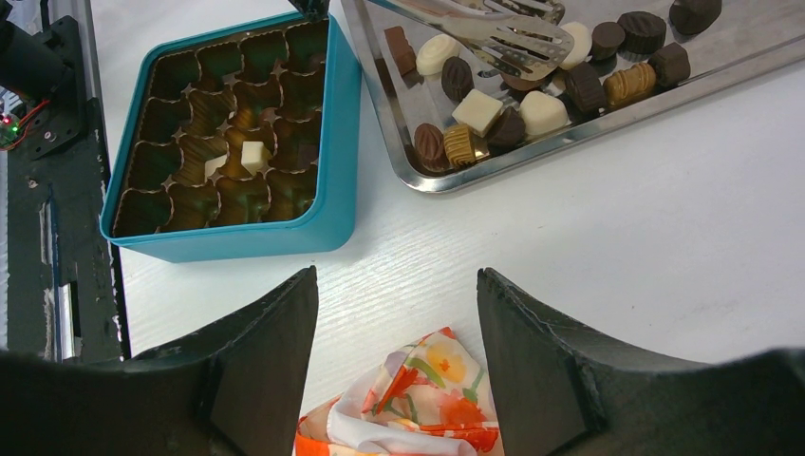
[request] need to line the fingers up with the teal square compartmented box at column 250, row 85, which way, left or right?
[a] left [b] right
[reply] a
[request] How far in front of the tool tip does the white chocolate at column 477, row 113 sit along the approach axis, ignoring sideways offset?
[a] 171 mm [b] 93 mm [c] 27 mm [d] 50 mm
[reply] a
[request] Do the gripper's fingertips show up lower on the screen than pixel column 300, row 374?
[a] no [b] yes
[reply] a
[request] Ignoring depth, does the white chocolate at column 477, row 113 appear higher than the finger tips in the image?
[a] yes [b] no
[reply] a
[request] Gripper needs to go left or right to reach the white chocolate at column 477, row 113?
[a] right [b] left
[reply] a
